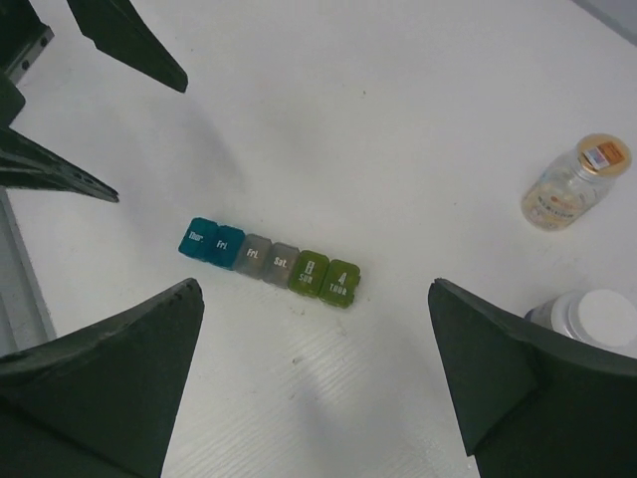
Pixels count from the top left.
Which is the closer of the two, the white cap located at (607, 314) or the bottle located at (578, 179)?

the white cap

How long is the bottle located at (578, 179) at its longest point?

9.8 centimeters

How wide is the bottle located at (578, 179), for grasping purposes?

4.9 centimeters

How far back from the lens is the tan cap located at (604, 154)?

29.3 centimeters

